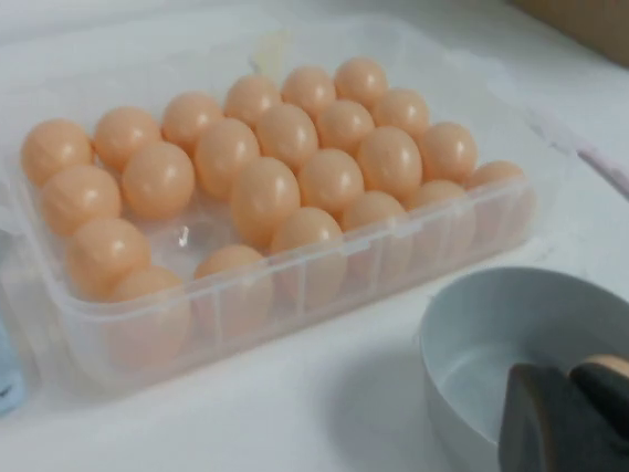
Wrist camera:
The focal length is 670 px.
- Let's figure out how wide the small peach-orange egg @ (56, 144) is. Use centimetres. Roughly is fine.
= 5
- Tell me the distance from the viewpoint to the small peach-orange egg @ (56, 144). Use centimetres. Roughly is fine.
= 42
